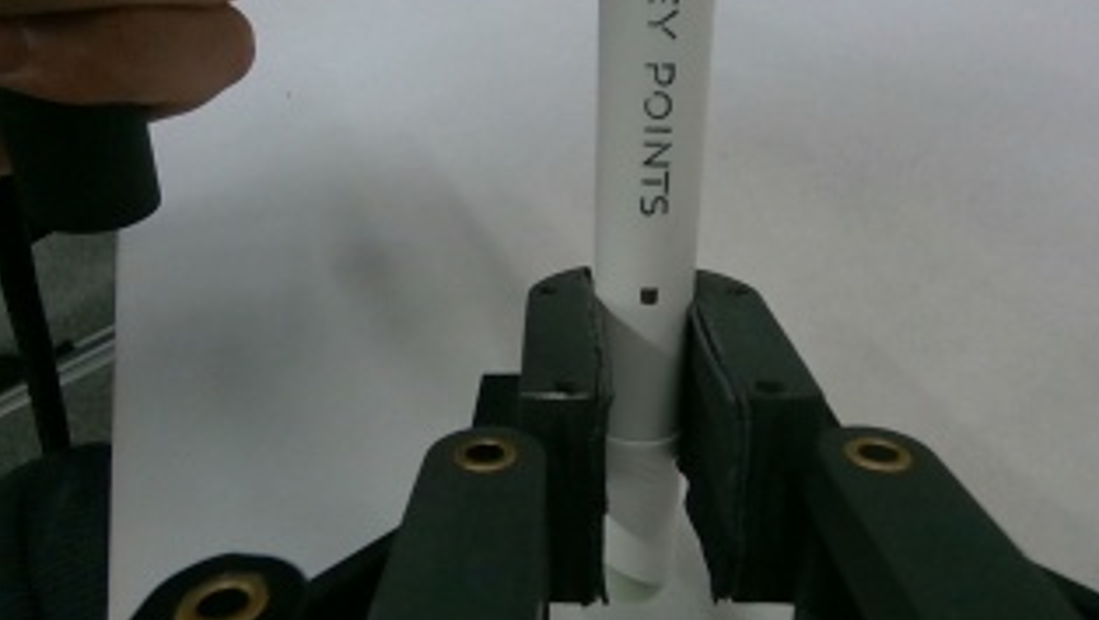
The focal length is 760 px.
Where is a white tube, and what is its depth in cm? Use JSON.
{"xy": [673, 15], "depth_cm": 6.9}
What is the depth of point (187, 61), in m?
0.16
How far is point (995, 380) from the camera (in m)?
0.14
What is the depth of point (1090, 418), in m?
0.13
